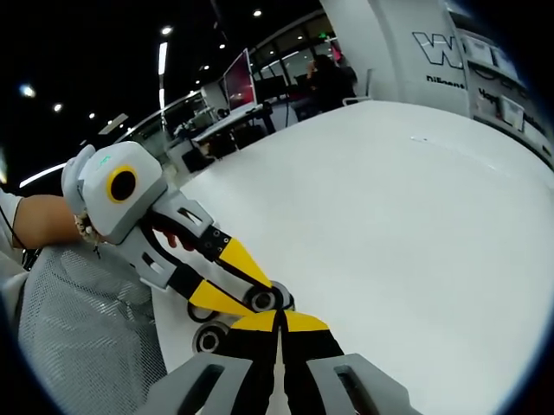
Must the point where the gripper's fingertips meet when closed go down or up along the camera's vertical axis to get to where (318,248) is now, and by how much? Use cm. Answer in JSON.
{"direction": "up", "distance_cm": 3.3}

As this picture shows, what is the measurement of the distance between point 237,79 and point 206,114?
319.7 cm

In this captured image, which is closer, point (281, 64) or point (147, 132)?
point (281, 64)

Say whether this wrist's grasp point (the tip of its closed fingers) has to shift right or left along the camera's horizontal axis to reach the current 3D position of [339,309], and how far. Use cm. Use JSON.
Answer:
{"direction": "right", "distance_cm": 4.3}

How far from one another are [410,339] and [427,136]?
450mm

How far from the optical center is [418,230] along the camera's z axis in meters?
0.15

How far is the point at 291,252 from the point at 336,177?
0.491 feet

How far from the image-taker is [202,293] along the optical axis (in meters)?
0.11

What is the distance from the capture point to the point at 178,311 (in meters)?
0.17

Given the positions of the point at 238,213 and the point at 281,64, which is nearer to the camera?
the point at 238,213

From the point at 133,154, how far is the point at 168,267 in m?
0.09

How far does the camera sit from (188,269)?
4.69 inches

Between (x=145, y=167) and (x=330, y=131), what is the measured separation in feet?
1.57

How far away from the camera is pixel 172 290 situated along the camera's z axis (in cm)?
19.4

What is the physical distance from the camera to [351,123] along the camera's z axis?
1.589 ft

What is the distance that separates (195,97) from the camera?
3611 millimetres

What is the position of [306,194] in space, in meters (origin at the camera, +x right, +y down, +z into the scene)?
(0.039, -0.037, 0.258)

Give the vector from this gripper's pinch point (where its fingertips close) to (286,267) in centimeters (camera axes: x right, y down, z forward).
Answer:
(0.2, -1.5, 5.0)

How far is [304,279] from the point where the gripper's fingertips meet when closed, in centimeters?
3.9

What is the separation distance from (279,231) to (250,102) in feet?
1.83

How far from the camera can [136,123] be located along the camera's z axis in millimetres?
3115

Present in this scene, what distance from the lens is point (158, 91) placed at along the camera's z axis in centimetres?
274.2

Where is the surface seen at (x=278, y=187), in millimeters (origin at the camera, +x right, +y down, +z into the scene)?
(-2, -54, 298)

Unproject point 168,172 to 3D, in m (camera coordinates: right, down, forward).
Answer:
(-2.569, -1.103, 3.573)

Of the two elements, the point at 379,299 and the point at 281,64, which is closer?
the point at 379,299

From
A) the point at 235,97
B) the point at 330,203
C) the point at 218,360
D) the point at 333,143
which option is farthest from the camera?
the point at 235,97

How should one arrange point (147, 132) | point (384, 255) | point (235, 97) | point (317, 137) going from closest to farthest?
point (384, 255), point (317, 137), point (235, 97), point (147, 132)
